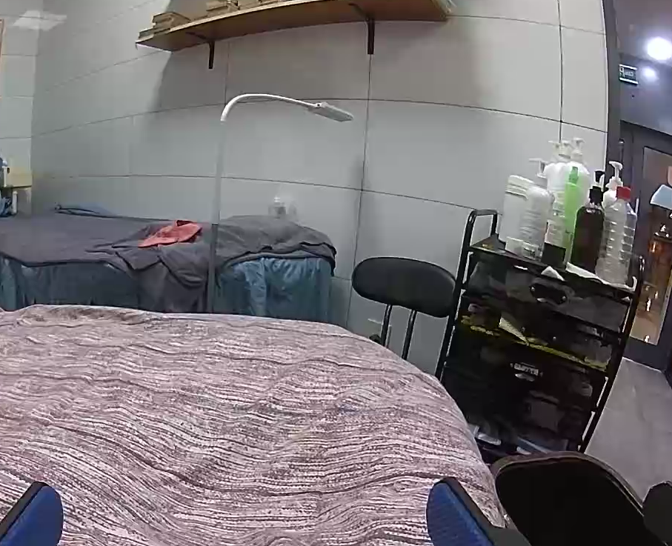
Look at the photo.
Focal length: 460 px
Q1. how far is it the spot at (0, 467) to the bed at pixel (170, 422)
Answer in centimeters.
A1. 15.5 centimetres.

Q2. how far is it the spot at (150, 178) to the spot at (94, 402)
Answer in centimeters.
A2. 174.5 centimetres.

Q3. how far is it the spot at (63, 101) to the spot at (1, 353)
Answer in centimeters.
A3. 241.5 centimetres.

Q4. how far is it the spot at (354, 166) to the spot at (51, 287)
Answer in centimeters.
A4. 99.0 centimetres.

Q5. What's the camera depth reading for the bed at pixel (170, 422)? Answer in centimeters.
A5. 36.0 centimetres.

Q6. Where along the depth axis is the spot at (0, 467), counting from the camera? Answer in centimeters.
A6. 24.0 centimetres.

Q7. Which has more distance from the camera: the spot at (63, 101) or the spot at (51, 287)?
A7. The spot at (63, 101).

